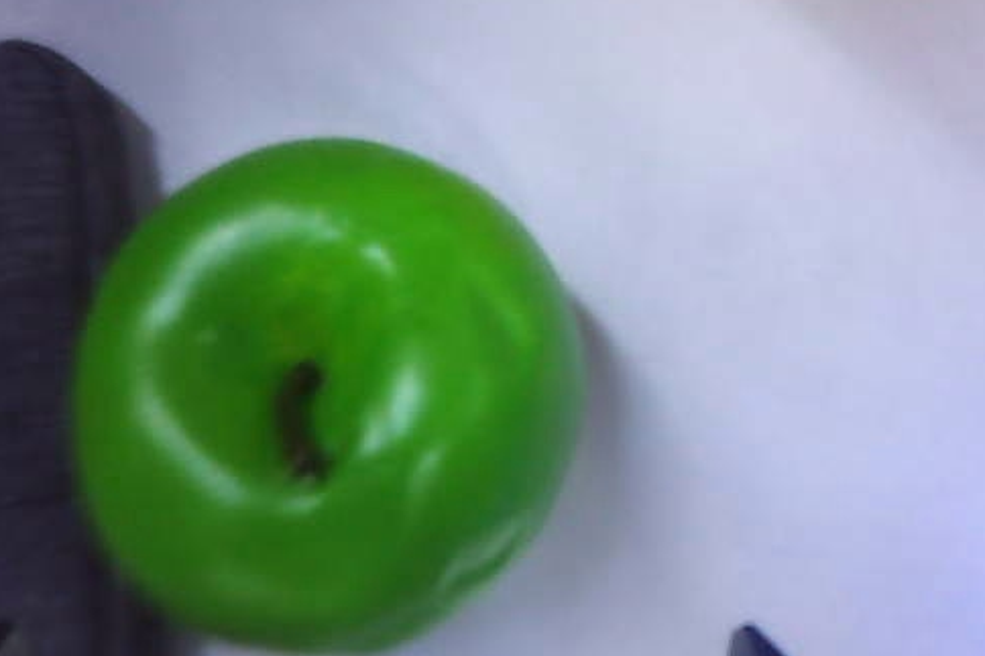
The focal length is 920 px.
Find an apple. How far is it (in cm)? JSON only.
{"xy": [330, 386], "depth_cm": 12.4}
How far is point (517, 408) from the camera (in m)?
0.127
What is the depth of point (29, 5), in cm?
21.9
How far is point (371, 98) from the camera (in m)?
0.203
